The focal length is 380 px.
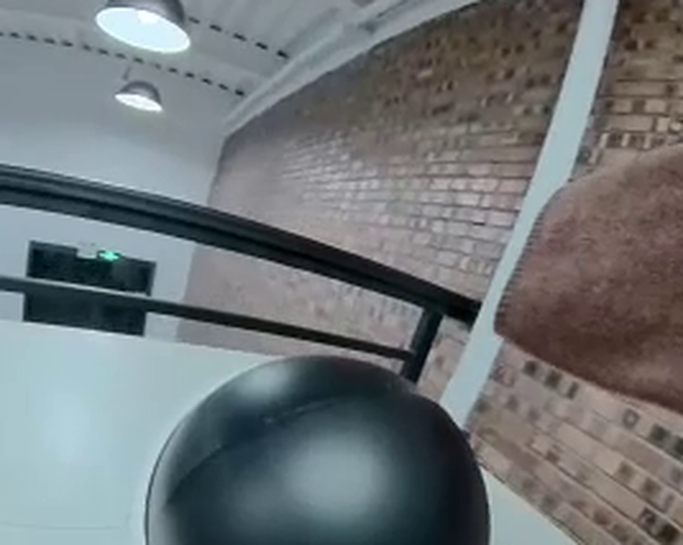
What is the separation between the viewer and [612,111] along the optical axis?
43.23 inches

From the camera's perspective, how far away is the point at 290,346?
90.74 inches

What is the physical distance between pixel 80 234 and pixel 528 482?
19.345 ft

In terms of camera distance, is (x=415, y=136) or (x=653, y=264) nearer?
(x=653, y=264)

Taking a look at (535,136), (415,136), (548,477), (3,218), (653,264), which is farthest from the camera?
(3,218)

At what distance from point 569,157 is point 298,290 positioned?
1.741 metres

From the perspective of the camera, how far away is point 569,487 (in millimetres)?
835

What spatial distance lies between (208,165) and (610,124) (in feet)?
18.300

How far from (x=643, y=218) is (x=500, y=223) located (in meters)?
1.310

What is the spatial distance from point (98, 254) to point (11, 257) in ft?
4.022

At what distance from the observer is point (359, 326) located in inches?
72.03

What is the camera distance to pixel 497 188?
139.6 cm

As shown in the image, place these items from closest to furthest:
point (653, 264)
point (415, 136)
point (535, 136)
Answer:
point (653, 264) < point (535, 136) < point (415, 136)

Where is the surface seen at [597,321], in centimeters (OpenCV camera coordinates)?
(8.1, 1.1, 11.4)

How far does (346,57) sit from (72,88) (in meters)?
4.083

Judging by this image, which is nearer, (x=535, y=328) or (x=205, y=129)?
(x=535, y=328)

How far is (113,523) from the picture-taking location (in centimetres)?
17.1

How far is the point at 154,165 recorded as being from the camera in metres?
5.411

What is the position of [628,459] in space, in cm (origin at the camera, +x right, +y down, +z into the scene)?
(71.4, 39.2, 75.4)

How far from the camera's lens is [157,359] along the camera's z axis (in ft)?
1.546

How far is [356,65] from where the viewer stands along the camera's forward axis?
2674mm

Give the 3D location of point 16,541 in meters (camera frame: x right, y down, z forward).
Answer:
(-0.176, 0.128, 0.129)

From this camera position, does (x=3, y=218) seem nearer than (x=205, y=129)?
Yes
